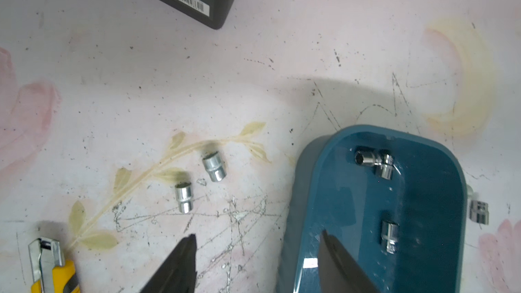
approach-axis distance from the jaw tips to the small socket at pixel (213, 164): 4.4 inches
the small socket at pixel (213, 164) sideways correction: 1.6 inches to the left
